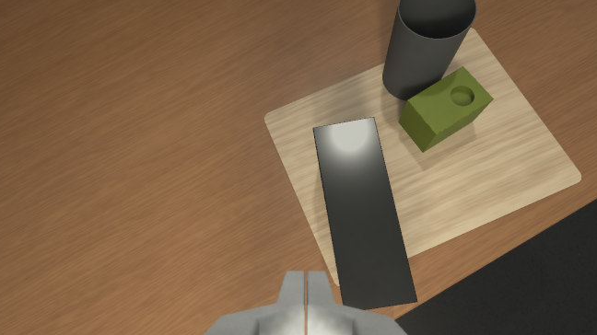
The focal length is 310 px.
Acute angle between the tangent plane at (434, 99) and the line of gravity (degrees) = 90
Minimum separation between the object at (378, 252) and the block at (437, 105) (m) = 0.07
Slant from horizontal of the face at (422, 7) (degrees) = 90
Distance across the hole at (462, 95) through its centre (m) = 0.03
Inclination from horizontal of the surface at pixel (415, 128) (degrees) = 90
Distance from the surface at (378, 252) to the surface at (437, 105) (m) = 0.20
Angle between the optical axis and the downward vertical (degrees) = 20
